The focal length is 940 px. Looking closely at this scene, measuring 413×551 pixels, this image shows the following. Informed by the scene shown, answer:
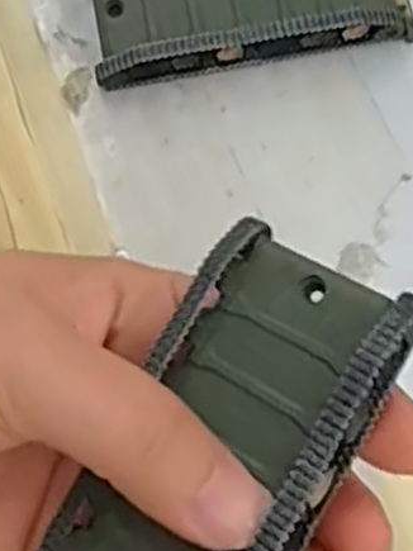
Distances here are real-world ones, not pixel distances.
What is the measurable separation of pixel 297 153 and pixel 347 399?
11.3cm

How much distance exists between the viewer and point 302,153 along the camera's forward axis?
0.274m

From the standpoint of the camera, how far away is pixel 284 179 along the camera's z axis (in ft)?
0.896

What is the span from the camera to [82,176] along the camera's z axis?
0.271 metres

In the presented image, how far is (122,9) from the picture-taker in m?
0.274

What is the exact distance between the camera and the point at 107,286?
0.693 feet

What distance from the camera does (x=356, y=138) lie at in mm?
276

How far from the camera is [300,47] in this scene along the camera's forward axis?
0.906 ft

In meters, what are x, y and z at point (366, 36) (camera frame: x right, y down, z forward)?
(0.048, -0.071, 0.273)

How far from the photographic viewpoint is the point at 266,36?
26.5 centimetres

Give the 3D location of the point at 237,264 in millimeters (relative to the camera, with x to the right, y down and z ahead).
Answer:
(7, -3, 199)

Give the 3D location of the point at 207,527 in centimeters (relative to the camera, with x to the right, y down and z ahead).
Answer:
(0.0, 4.6, 17.6)

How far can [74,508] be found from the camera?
19.3 cm

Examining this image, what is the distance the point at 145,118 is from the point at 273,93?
0.039 meters

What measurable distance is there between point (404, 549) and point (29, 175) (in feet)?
0.470

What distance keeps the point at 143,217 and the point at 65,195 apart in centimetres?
2.3
